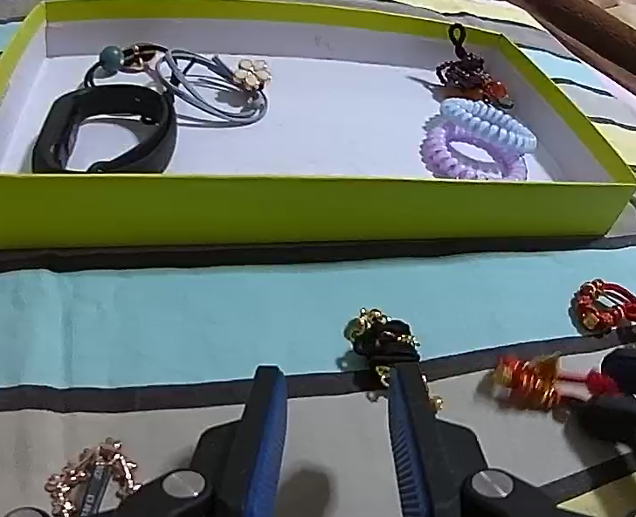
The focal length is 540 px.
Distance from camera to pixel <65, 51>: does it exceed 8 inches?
Yes

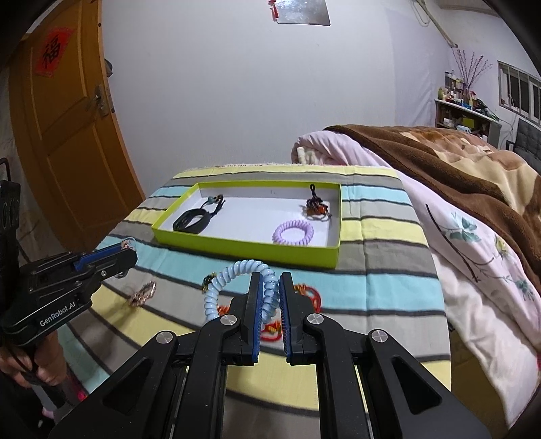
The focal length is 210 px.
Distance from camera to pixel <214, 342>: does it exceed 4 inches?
No

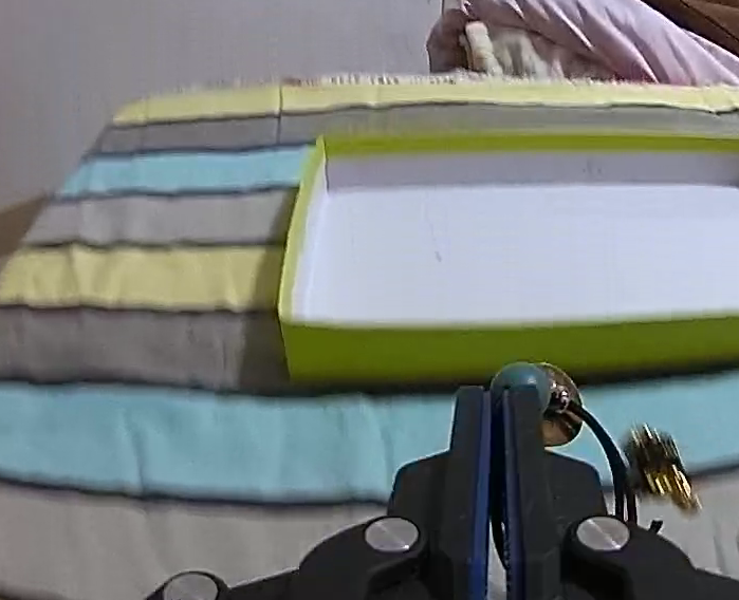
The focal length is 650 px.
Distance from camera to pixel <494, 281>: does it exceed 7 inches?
Yes

